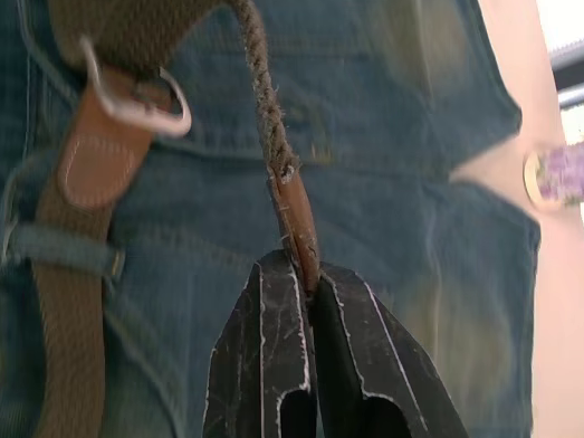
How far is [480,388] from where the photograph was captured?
359mm

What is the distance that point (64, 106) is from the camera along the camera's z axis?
0.176 m

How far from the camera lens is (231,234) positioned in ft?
0.761

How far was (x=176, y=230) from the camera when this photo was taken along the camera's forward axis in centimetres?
21.0

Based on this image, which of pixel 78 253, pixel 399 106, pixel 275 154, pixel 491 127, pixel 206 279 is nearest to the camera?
pixel 275 154

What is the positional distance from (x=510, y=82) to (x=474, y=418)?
350 millimetres

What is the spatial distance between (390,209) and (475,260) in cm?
12.0

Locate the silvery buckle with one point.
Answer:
(137, 93)

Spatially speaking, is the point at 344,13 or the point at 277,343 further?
the point at 344,13

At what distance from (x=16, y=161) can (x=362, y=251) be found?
202mm

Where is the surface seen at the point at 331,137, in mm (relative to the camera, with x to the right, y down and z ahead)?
(25, -52, 284)

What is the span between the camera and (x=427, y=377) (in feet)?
0.210

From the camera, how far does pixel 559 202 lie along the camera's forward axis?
46.6 cm

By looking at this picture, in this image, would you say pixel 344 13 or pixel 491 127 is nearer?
pixel 344 13

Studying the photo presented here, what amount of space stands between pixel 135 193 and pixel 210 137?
0.172ft

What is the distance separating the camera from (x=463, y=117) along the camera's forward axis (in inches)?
15.53

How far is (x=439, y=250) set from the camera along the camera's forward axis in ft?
1.096

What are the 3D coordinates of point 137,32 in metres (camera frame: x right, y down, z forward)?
(-0.057, -0.069, 0.159)
